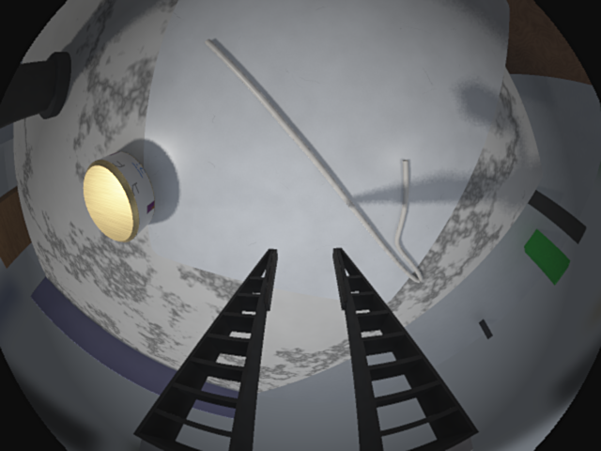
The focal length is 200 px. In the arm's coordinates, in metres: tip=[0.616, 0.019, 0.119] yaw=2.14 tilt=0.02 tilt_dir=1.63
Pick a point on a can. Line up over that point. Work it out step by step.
Can: pixel (118, 195)
Going straight down, the gripper lands at: (303, 208)
Gap right in the picture ≈ -0.152 m
Gap up in the picture ≈ 0.038 m
Picture right, in the arm's axes = (cos(yaw), sin(yaw)) = (cos(2.14), sin(2.14)) = (-0.539, 0.842)
Picture up, in the arm's axes = (-sin(yaw), cos(yaw)) = (-0.842, -0.539)
Move = gap right × picture right + gap up × picture up = -0.152 × (-0.539, 0.842) + 0.038 × (-0.842, -0.539) = (0.050, -0.148) m
New position = tip + move = (0.616, 0.019) + (0.050, -0.148) = (0.666, -0.129) m
Length of the move = √(0.050² + (-0.148)²) = 0.156 m
Already lined up (within 0.02 m)? 0.156 ≥ 0.02, so no
